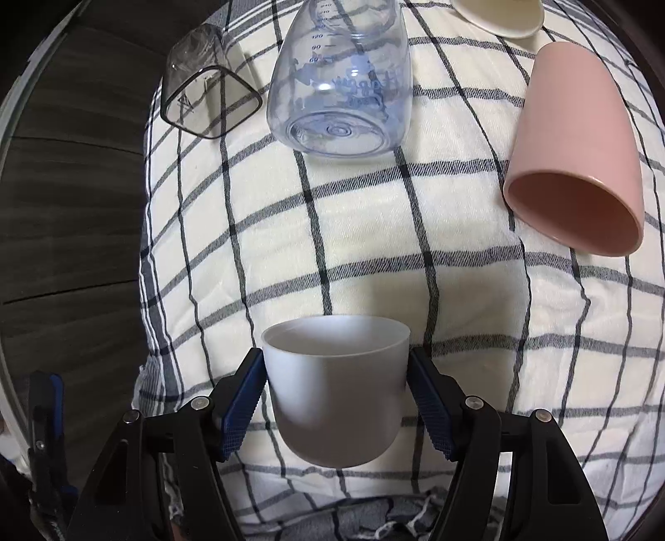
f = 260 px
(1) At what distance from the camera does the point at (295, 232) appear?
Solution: 0.157 m
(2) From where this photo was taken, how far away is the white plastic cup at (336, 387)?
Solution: 0.084 m
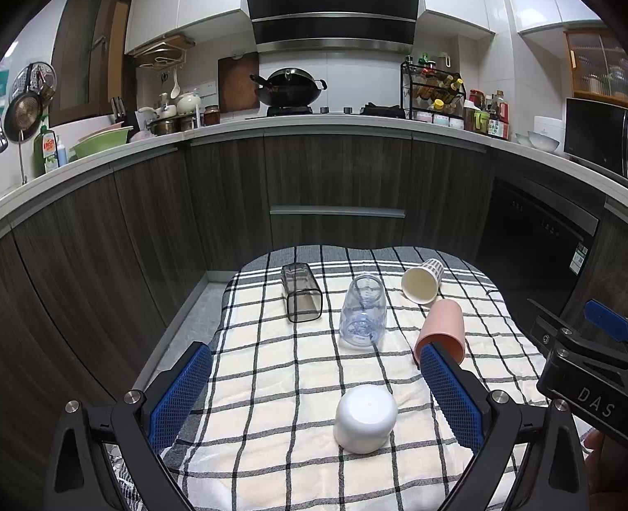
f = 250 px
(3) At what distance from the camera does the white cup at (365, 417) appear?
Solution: 0.202 m
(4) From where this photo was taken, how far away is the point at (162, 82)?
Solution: 1.160 m
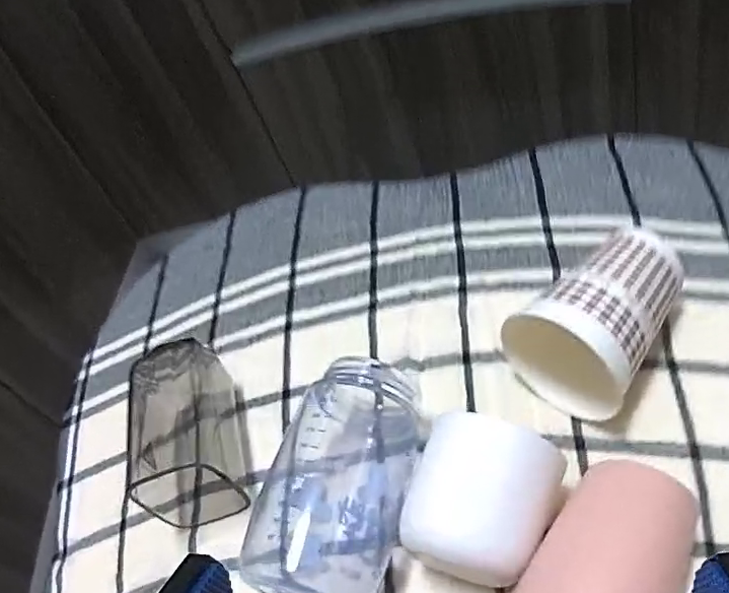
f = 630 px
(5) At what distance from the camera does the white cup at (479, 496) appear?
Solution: 0.253 m
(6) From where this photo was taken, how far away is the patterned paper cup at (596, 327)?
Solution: 0.280 m
